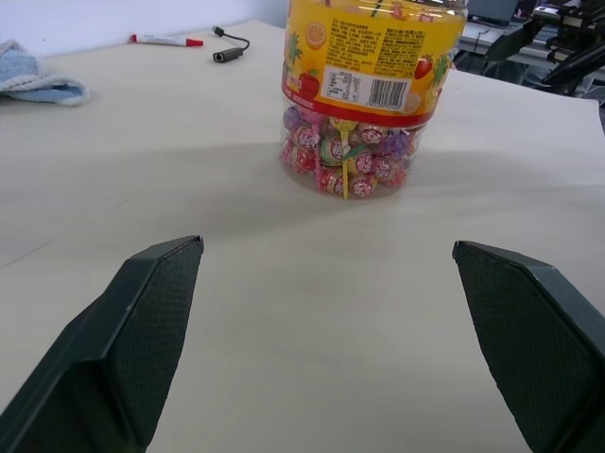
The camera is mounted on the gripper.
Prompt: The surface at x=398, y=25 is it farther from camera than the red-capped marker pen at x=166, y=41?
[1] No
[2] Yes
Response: [1]

